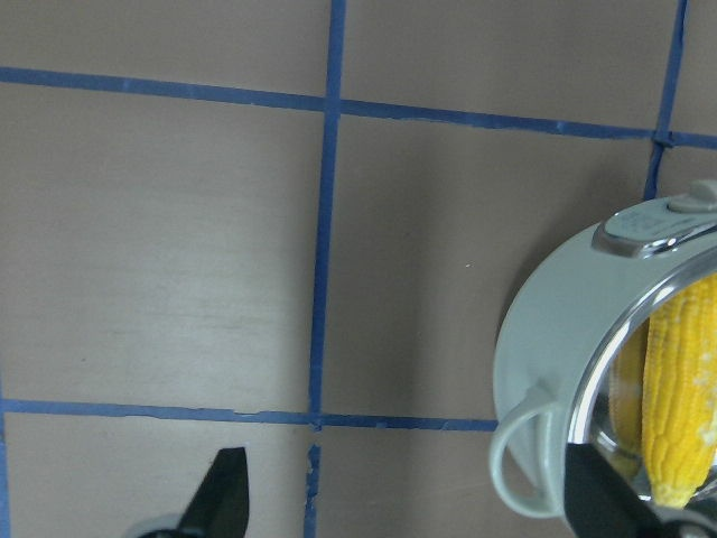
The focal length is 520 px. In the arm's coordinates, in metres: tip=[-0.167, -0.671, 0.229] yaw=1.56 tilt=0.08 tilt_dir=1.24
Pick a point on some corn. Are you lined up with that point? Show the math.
Corn: pixel (680, 359)
Spot straight below the gripper: (355, 304)
Gap right in the picture ≈ 0.198 m
Gap up in the picture ≈ -0.025 m
Picture right, in the arm's axes = (cos(yaw), sin(yaw)) = (cos(1.56), sin(1.56)) = (0.011, 1.000)
Picture up, in the arm's axes = (-sin(yaw), cos(yaw)) = (-1.000, 0.011)
Move = gap right · picture right + gap up · picture up = 0.198 · (0.011, 1.000) + (-0.025) · (-1.000, 0.011) = (0.027, 0.198) m
Goal = tip + move = (-0.167, -0.671) + (0.027, 0.198) = (-0.140, -0.473) m
Distance to move = √(0.027² + 0.198²) = 0.200 m
Lined up (within 0.02 m)? 0.200 ≥ 0.02, so no
